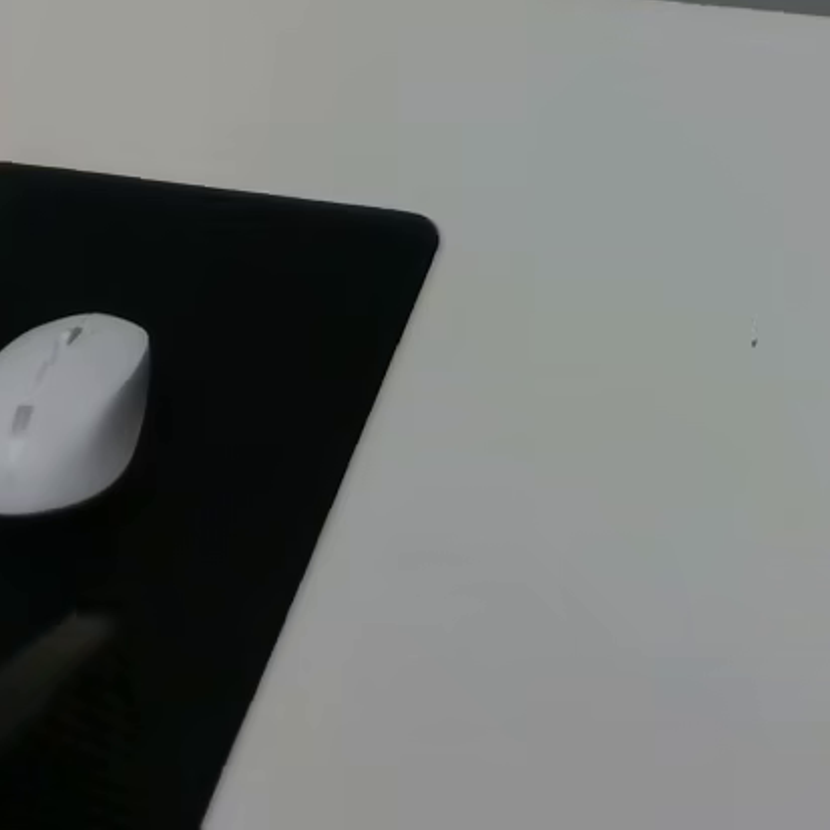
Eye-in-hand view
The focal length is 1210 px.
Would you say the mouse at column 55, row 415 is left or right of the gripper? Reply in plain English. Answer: For the mouse at column 55, row 415, it's left.
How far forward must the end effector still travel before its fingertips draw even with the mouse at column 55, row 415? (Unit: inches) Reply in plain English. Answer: 11.9 inches or so.
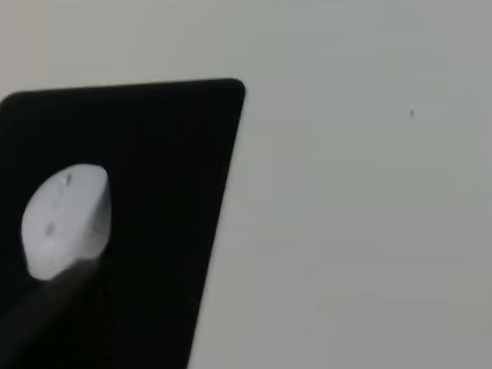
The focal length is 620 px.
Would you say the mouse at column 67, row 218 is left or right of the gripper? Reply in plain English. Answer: For the mouse at column 67, row 218, it's left.
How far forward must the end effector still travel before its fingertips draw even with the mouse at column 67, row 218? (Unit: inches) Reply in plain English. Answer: 11.5 inches or so.
